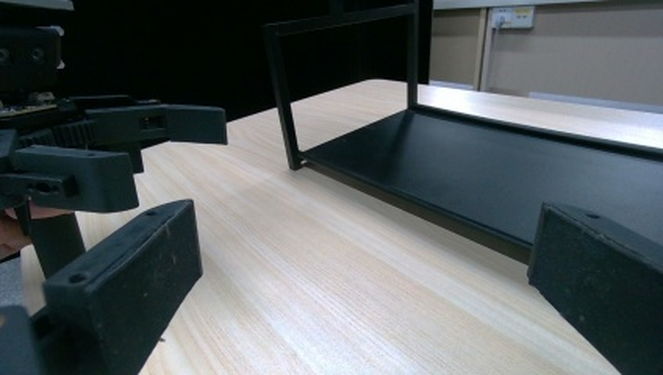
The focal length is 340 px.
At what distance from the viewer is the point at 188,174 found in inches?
14.29

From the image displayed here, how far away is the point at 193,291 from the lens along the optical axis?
21.4cm

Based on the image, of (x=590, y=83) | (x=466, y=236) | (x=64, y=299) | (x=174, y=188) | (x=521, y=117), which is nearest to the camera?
(x=64, y=299)

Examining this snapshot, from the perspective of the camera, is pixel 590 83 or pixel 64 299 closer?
pixel 64 299

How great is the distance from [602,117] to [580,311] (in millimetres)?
438

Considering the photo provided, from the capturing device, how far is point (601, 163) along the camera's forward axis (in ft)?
0.920

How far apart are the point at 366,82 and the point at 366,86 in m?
0.035

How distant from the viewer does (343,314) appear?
0.621ft

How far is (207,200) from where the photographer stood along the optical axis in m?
0.312

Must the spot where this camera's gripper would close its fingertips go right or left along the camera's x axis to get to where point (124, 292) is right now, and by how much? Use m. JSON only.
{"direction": "left", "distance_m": 0.044}

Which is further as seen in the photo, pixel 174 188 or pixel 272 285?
pixel 174 188

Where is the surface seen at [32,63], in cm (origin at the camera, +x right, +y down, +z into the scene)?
(-12.5, -5.3, 14.2)

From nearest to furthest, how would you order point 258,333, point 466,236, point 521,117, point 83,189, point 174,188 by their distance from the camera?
point 83,189 < point 258,333 < point 466,236 < point 174,188 < point 521,117

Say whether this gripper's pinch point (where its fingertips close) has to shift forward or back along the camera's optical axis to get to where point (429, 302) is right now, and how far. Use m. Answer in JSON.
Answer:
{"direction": "forward", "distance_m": 0.079}

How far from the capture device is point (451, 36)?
60.11 inches

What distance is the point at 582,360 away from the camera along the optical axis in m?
0.155

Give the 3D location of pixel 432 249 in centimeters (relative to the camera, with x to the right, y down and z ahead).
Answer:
(6.9, 4.1, 22.9)

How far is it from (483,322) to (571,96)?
4.972 feet

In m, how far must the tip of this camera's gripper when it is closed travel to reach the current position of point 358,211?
0.163

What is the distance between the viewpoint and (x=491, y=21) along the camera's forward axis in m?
1.355

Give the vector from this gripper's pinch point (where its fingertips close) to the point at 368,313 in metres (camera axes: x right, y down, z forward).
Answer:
(0.012, 0.061, 0.076)

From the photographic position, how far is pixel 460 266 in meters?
0.213

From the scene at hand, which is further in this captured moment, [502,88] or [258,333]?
[502,88]

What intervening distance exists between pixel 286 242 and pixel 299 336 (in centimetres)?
8.1

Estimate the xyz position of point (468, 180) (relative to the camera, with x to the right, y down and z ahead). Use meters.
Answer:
(0.113, -0.007, 0.278)

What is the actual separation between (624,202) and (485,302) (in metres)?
0.139

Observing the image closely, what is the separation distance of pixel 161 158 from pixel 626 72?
60.14 inches
